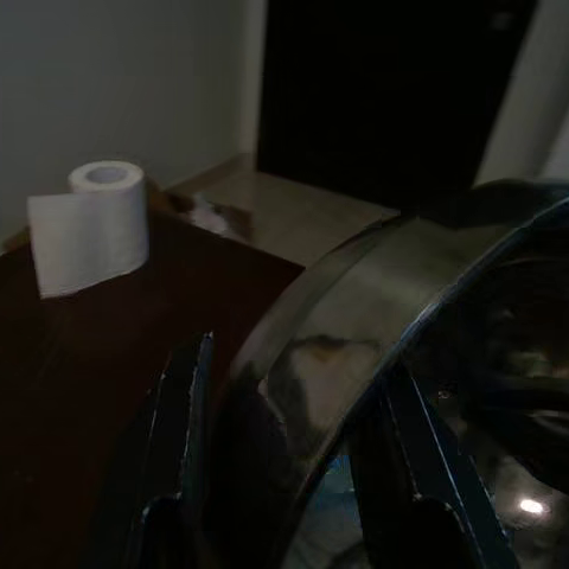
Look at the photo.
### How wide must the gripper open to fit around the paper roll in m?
0.104 m

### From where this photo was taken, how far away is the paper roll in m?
0.426 m

